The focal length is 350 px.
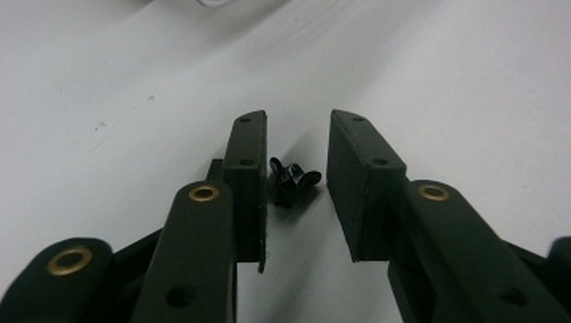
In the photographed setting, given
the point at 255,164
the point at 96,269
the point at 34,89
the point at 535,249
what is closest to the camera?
the point at 96,269

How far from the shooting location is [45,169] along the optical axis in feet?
0.39

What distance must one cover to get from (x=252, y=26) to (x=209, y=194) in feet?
0.32

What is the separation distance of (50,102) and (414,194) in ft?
0.44

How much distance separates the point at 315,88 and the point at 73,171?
0.302 ft

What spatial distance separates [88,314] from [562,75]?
168mm

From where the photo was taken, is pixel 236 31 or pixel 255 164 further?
pixel 236 31

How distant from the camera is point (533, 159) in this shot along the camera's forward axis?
118 mm

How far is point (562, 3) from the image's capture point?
150 millimetres

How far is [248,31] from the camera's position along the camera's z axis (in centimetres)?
14.5

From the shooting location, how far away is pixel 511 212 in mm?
110

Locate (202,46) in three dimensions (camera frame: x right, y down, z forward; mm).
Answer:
(-34, -47, 141)

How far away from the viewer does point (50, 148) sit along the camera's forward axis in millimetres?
122

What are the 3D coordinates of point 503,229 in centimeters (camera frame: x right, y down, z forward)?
(6.7, 2.1, 10.8)

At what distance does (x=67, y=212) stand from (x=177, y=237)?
74 mm

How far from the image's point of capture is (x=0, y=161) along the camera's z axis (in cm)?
11.9

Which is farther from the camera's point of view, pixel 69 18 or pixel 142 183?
pixel 69 18

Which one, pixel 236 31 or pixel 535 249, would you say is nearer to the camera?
pixel 535 249

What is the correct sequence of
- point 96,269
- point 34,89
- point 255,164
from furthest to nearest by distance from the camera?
1. point 34,89
2. point 255,164
3. point 96,269

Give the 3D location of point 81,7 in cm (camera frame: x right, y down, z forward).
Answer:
(-9.2, -7.0, 15.0)

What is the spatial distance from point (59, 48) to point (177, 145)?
0.239 ft

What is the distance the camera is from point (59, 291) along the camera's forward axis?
0.167 feet

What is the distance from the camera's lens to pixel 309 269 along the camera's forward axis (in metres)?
0.10
